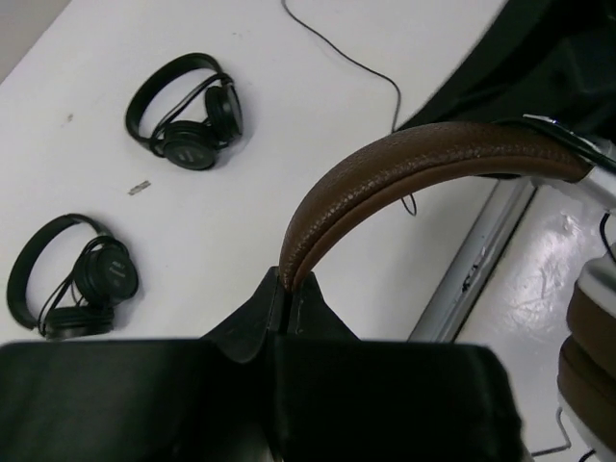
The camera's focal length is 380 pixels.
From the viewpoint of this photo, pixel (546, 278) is 40.1 cm away.
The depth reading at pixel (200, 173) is 49.0 cm.
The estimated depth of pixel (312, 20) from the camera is 52.8 cm.
